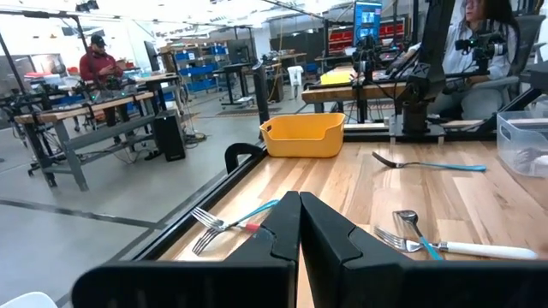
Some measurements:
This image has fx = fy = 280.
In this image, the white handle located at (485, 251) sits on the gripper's right.
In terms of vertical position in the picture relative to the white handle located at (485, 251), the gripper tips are further up.
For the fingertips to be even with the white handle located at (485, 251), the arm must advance 16.3 centimeters.
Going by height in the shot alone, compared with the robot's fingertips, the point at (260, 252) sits lower.
